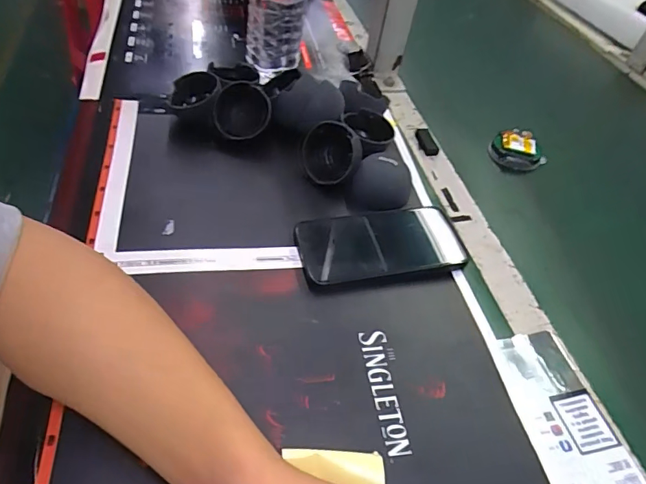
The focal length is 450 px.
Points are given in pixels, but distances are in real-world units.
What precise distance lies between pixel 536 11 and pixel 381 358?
2.943ft

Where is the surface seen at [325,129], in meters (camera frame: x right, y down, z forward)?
(0.002, -0.112, 0.454)

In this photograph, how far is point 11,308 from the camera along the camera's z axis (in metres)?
0.26

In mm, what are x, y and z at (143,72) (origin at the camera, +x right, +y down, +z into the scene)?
(-222, -211, 552)

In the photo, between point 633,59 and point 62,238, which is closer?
point 62,238

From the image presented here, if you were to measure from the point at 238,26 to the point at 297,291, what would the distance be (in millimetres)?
444

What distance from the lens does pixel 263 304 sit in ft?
1.19

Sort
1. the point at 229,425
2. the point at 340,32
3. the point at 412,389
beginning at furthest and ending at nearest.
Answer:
the point at 340,32, the point at 412,389, the point at 229,425

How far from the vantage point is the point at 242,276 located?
378mm

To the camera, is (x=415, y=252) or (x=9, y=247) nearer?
(x=9, y=247)

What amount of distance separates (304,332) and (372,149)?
0.21m

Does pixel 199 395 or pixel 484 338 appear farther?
pixel 484 338

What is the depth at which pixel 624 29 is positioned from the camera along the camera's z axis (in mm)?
918

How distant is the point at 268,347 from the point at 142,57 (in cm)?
44.0

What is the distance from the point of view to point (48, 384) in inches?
10.54

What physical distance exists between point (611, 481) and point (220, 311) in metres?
0.29

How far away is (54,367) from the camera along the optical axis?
0.26 m

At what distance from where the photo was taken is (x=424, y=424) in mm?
317

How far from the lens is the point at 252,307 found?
358mm

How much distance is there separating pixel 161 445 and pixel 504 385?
0.795 ft

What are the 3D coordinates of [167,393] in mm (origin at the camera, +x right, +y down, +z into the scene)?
(-86, 84, 247)

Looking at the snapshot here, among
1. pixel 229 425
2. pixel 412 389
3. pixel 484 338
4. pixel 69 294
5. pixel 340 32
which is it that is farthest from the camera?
pixel 340 32

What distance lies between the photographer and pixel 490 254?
17.12 inches
